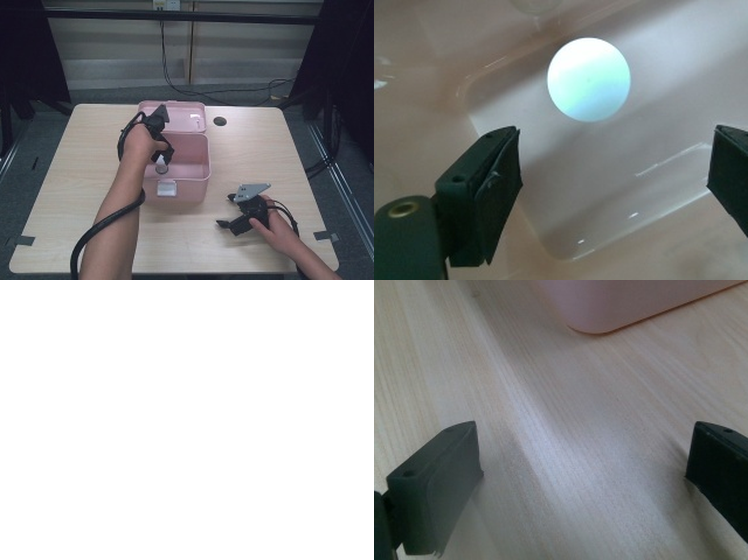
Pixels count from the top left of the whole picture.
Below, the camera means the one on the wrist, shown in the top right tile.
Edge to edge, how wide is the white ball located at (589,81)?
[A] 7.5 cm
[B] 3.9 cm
B
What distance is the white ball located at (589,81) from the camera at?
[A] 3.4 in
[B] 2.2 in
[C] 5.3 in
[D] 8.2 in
C
